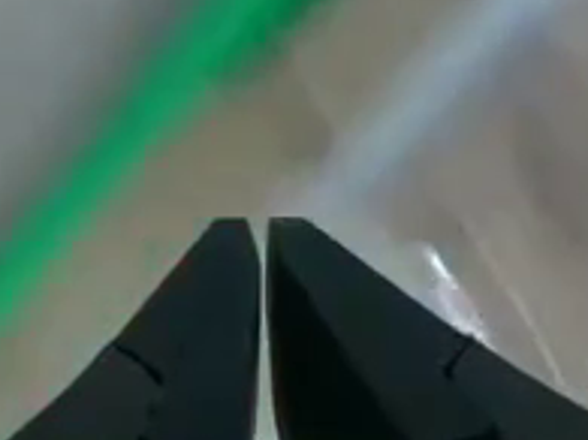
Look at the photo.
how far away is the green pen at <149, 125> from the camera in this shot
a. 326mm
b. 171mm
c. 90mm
b.
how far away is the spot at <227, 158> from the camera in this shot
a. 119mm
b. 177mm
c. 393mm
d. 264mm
b.
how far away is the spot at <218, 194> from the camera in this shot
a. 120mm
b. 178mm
b.
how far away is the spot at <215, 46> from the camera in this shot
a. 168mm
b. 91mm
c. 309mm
a.
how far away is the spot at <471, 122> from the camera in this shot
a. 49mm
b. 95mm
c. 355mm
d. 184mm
d.
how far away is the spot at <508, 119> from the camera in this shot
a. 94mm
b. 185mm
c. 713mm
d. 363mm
b.
